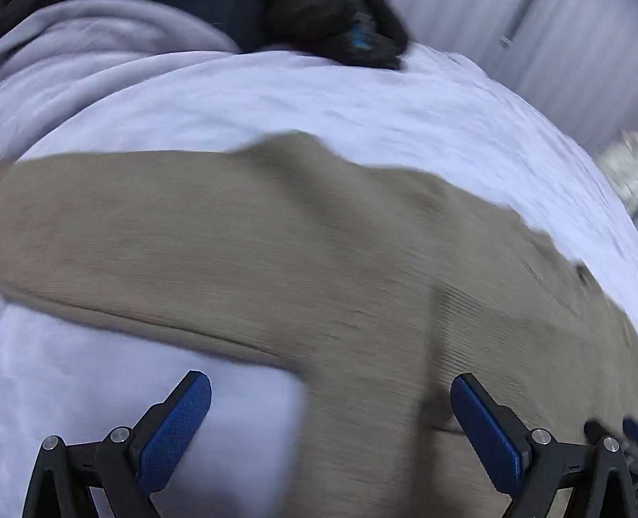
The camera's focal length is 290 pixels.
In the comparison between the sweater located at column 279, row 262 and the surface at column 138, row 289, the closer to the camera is the surface at column 138, row 289.
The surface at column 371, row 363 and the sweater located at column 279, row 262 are 0.063m apart.
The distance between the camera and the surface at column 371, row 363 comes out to 0.117m.
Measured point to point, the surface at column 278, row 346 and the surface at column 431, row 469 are 0.085m apart.
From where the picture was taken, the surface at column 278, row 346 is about 0.112m away.
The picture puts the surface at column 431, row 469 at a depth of 0.089m.
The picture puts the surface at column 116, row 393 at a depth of 0.080m.
